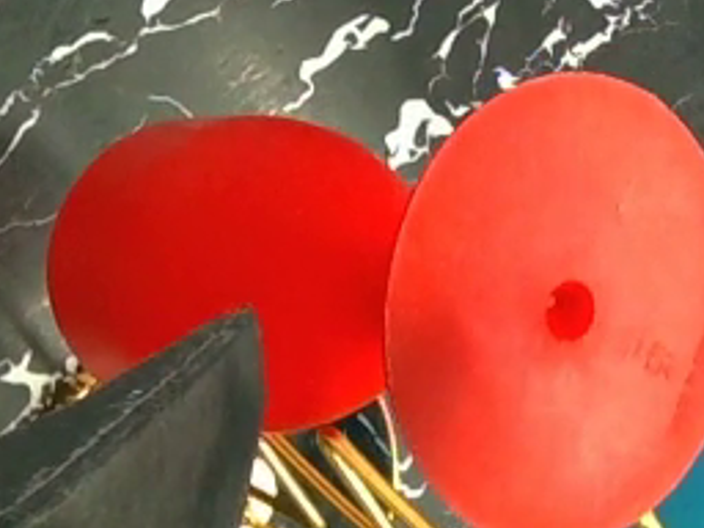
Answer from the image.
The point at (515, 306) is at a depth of 16 cm.
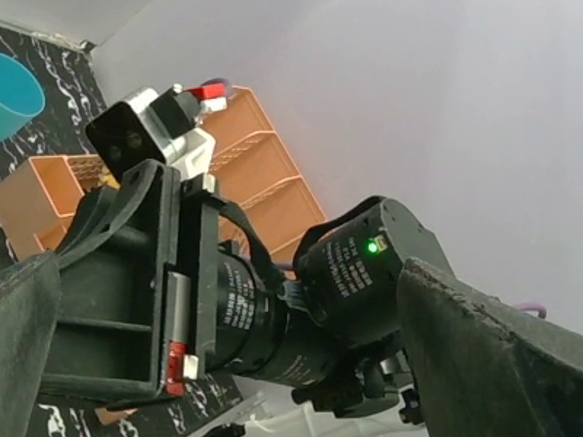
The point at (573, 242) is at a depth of 78 cm.
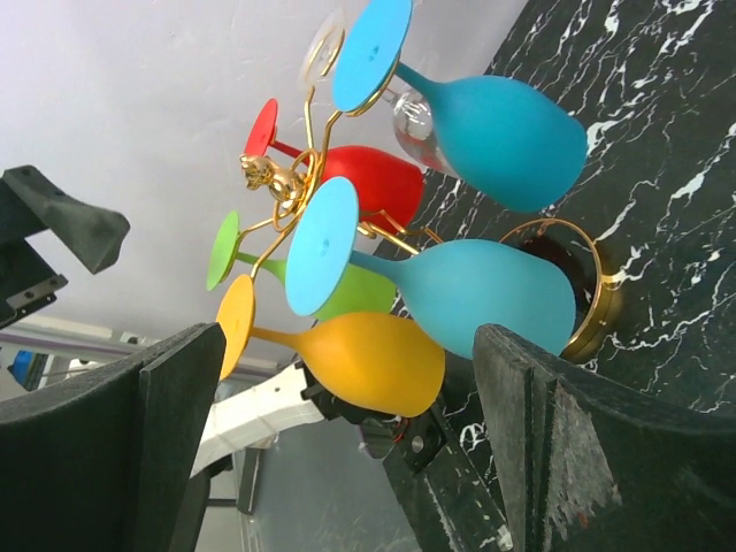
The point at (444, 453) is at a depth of 53 cm.
